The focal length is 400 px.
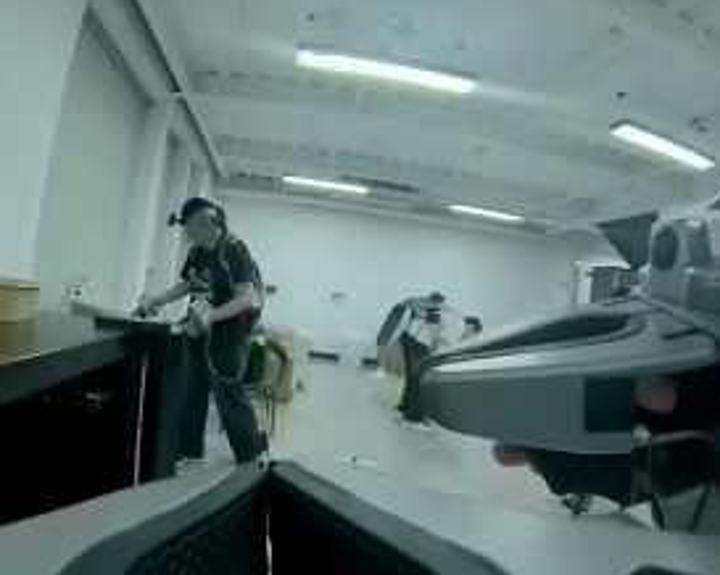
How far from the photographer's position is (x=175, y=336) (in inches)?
20.10

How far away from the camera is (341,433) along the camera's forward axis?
308.1cm

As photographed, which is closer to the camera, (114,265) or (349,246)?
(114,265)

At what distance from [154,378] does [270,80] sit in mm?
3346

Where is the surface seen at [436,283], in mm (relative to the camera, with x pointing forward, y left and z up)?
(5157, -970, 48)

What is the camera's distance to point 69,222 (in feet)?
6.112

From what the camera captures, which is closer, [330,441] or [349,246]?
[330,441]

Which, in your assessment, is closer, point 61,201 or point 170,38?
point 61,201

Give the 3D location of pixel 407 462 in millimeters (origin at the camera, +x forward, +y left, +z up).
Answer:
(2733, -363, -1222)

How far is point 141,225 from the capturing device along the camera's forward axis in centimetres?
290.3

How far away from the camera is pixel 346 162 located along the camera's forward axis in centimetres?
462.8

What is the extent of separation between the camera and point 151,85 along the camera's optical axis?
2609 millimetres

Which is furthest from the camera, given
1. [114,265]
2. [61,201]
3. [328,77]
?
[328,77]

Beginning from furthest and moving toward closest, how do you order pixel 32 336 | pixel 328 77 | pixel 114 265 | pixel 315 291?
pixel 315 291 > pixel 328 77 > pixel 114 265 > pixel 32 336

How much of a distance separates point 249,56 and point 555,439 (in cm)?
338.3

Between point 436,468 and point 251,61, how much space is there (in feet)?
11.062

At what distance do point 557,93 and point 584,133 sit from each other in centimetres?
88.0

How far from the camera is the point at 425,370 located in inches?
5.80

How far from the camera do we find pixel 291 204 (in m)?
4.719

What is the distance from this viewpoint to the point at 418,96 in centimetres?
339.1

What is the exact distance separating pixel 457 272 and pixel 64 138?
4.576 metres

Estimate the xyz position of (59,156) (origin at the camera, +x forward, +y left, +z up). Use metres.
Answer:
(1.629, 1.542, 0.701)

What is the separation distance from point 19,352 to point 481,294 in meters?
5.398
